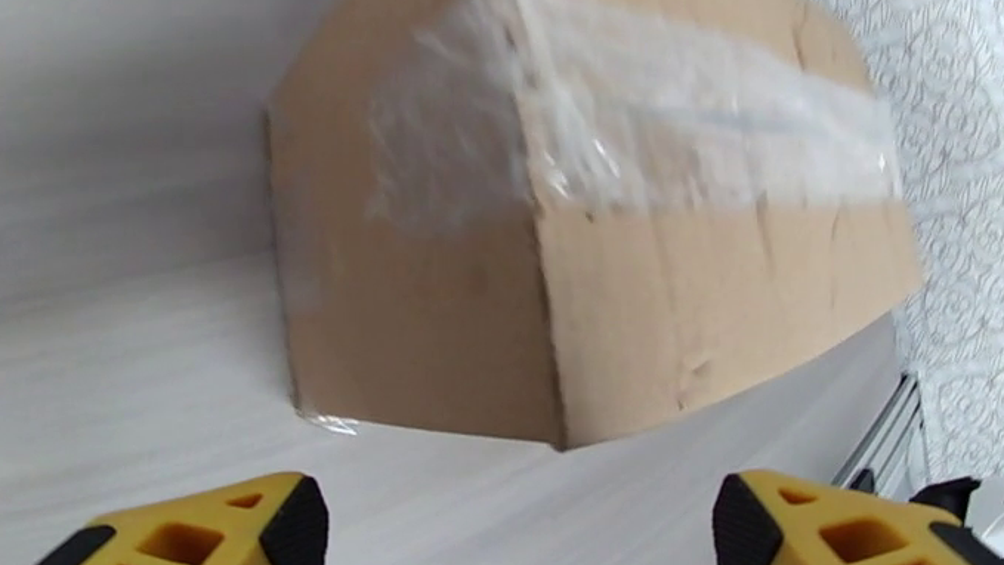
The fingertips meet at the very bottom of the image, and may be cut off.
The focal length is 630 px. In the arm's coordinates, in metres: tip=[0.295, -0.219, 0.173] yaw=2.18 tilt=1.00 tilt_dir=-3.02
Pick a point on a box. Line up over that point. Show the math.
Box: at (587, 193)
Where the gripper would land: (260, 454)
Offset right in the picture ≈ 0.016 m
Offset up in the picture ≈ 0.058 m
Picture right, in the arm's axes = (cos(yaw), sin(yaw)) = (cos(2.18), sin(2.18)) = (-0.572, 0.820)
Picture up, in the arm's axes = (-sin(yaw), cos(yaw)) = (-0.820, -0.572)
Move = offset right × picture right + offset up × picture up = 0.016 × (-0.572, 0.820) + 0.058 × (-0.820, -0.572) = (-0.057, -0.020) m
New position = tip + move = (0.295, -0.219) + (-0.057, -0.020) = (0.238, -0.239) m
Distance to move = √((-0.057)² + (-0.020)²) = 0.060 m
Lined up before moving (within 0.02 m)? 0.060 ≥ 0.02, so no
